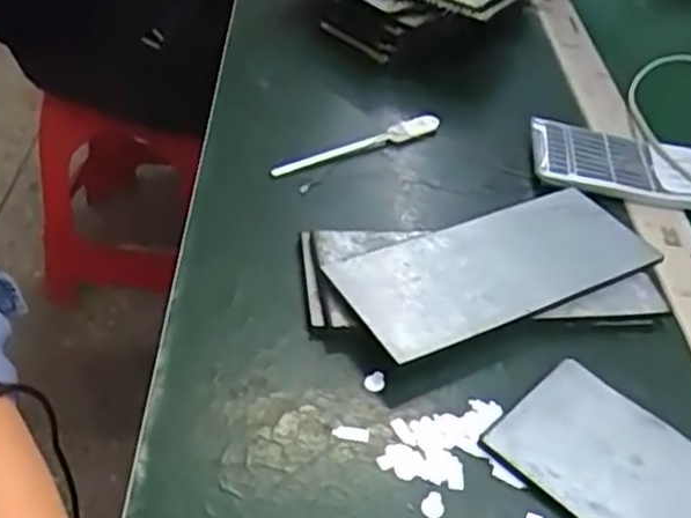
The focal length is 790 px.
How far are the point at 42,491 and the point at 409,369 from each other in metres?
0.183

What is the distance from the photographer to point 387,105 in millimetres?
623

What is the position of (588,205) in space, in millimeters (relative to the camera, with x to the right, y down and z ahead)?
(160, -35, 522)

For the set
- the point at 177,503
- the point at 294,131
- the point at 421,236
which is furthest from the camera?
the point at 294,131

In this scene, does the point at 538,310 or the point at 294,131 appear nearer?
the point at 538,310

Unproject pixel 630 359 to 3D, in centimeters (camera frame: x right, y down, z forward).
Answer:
(16.1, 5.6, 44.9)

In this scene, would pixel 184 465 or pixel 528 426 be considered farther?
pixel 528 426

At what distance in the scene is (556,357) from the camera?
1.429 feet

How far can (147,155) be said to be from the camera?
1580 millimetres

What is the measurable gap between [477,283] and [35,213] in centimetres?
137.1

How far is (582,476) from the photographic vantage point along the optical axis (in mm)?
378

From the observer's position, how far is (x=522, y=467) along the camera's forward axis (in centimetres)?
38.2

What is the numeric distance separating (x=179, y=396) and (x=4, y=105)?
1.676 m

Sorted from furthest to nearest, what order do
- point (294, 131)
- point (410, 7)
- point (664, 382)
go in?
point (410, 7) > point (294, 131) > point (664, 382)

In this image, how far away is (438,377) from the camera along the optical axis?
420mm

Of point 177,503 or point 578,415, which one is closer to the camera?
point 177,503

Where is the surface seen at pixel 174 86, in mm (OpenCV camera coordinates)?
(-226, -228, 1040)

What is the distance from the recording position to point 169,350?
0.407 meters

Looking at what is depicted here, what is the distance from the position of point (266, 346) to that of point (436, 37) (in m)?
0.340

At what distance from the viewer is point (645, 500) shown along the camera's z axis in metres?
0.373

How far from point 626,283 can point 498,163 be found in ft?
0.491

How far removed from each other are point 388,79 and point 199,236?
0.249 meters

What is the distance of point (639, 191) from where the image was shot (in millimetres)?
557
